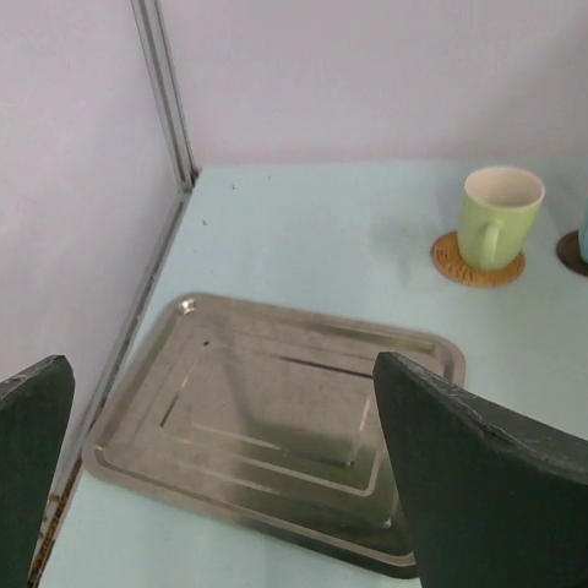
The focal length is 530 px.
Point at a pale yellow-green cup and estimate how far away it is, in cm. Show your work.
Position in the image: (502, 186)
Edges: (477, 268), (511, 167)
Size in pixels = √((511 - 477)² + (268 - 167)²) = 107 px
True size ≈ 12.0 cm
Depth = focal length · true size / size in pixels = 530 · 12.0 / 107 = 59.4 cm
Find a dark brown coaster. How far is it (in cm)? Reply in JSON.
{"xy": [567, 250], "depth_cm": 63.9}
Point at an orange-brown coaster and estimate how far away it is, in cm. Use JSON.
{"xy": [451, 266], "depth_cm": 65.4}
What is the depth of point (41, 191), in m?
0.544
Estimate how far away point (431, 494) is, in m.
0.105
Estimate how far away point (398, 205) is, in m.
0.759
